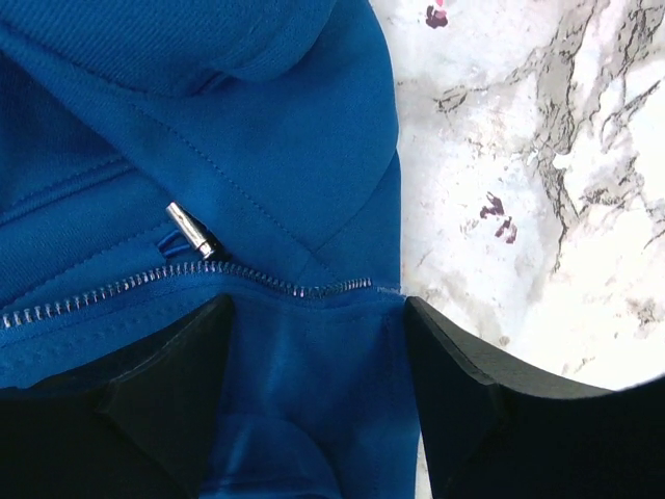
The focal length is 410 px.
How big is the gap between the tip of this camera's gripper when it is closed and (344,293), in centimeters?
1.1

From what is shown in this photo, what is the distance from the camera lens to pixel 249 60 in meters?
0.118

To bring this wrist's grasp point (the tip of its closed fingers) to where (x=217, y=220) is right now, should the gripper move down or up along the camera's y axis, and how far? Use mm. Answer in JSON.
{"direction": "up", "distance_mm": 30}

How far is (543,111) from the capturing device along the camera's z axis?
0.531ft

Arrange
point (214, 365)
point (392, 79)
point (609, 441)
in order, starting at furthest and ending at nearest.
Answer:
point (392, 79)
point (214, 365)
point (609, 441)

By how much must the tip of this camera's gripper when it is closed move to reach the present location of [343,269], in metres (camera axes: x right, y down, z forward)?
(0.009, -0.013, 0.001)

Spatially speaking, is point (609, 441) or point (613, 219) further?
point (613, 219)

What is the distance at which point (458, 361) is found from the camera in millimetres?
87

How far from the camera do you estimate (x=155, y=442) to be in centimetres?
8.6

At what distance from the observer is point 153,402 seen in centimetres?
8.5

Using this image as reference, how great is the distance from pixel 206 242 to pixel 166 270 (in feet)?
0.054

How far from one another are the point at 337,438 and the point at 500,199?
113 millimetres

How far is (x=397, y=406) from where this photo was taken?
0.510ft

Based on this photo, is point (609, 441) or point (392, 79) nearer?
point (609, 441)

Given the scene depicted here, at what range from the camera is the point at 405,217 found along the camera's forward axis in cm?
16.5

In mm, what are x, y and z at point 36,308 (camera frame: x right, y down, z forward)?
(-96, 17, 129)

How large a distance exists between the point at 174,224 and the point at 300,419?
8.4 centimetres

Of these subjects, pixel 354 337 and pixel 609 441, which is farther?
pixel 354 337

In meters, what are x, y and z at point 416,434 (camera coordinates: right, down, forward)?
(0.031, 0.070, 0.157)

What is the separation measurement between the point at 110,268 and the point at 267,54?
0.087 metres

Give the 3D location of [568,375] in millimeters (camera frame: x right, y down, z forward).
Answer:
(96, 50, 166)

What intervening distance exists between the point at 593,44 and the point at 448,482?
0.559ft

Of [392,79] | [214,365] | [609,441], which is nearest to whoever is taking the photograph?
[609,441]

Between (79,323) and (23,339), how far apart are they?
16 mm

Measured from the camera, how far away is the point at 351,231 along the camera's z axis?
0.491 feet

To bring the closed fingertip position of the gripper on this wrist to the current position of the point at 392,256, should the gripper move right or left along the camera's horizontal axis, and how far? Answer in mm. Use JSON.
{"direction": "right", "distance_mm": 28}

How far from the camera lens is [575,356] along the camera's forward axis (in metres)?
0.166
